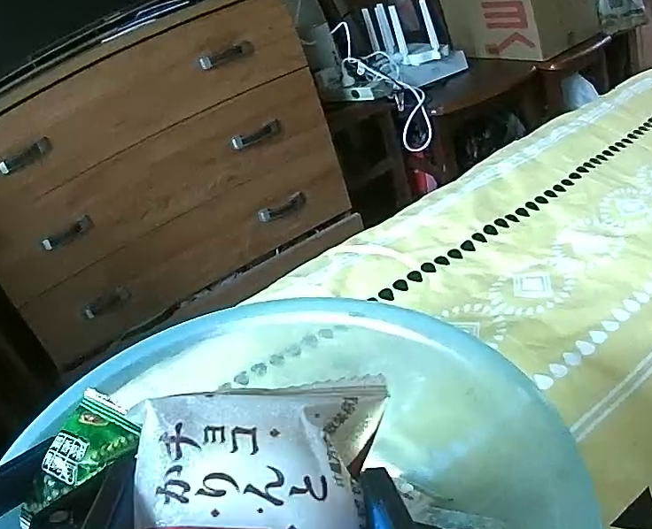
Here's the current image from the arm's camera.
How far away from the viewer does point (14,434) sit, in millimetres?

883 millimetres

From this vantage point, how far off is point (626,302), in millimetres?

440 millimetres

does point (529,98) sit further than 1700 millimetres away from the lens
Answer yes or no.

no

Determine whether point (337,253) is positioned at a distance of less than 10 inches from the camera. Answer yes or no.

no

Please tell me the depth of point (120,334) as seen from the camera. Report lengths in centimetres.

107.6 centimetres

